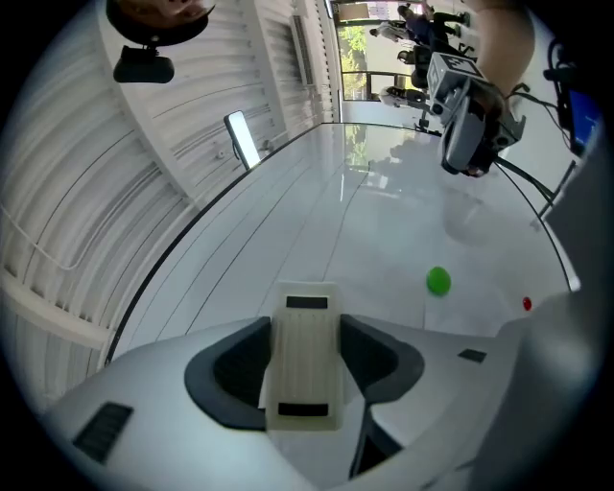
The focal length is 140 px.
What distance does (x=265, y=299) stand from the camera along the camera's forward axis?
165 millimetres

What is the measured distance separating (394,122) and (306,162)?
5.077 meters

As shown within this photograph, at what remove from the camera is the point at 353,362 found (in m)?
0.075

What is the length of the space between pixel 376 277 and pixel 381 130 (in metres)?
0.681

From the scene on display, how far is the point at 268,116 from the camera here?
1.765 meters

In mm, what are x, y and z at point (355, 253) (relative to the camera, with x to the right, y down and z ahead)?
(65, 16, 183)

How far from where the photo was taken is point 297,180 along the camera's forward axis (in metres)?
0.314

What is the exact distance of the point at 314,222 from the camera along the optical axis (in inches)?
9.01

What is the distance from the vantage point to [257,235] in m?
0.231

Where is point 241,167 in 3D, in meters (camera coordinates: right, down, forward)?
(-0.832, -0.955, 1.650)

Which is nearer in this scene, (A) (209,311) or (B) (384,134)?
(A) (209,311)

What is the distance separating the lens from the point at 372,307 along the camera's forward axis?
14.0 cm

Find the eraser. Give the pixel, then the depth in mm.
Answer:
[305, 362], 84 mm

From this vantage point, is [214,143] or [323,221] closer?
[323,221]

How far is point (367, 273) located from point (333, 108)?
553.2 centimetres

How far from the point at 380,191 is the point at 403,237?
0.368ft

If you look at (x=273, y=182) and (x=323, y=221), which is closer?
(x=323, y=221)

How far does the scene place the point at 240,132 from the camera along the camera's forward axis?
42.78 inches
